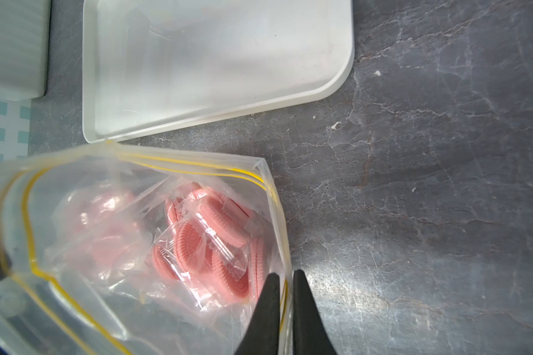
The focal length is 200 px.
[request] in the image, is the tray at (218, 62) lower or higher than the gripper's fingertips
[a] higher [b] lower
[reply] [a] higher
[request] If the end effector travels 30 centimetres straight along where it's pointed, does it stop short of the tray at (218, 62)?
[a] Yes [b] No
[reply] [b] No
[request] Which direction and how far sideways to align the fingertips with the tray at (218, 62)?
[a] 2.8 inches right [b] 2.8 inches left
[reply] [b] 2.8 inches left
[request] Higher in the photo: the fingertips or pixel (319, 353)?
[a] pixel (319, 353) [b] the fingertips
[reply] [b] the fingertips
